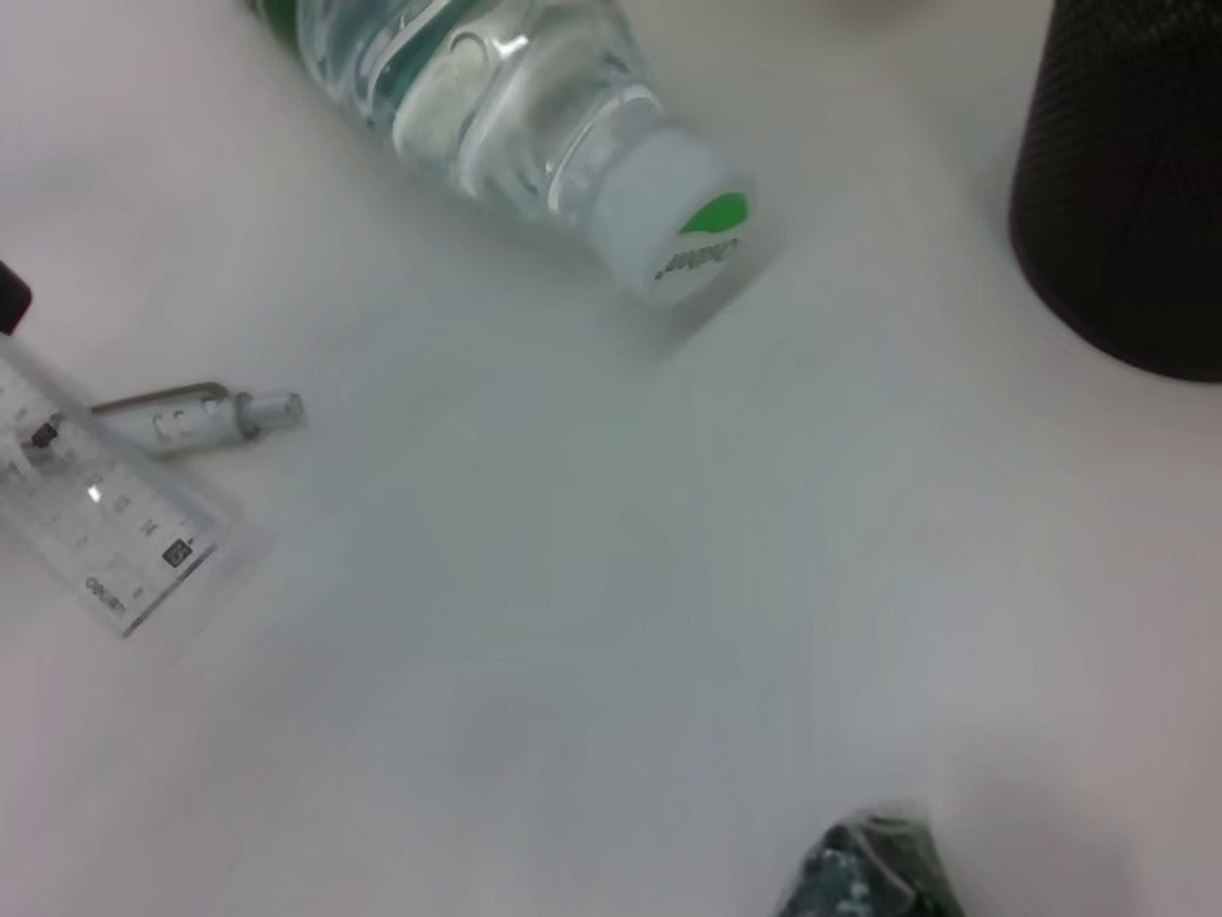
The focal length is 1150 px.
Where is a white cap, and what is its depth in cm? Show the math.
Pixel: (673, 205)
Edges: (620, 280), (718, 150)
Size in the image = √((718 − 620)² + (280 − 150)²) = 163 px
Real size ≈ 3.1 cm
Distance = focal length × real size ÷ size in the image = 1150 × 3.1 ÷ 163 = 21.9 cm
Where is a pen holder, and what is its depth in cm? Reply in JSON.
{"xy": [1117, 186], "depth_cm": 19.6}
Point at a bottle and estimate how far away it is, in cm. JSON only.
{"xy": [520, 104], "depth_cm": 22.6}
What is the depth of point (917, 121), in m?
0.263
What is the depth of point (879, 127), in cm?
26.4
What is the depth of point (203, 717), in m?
0.242
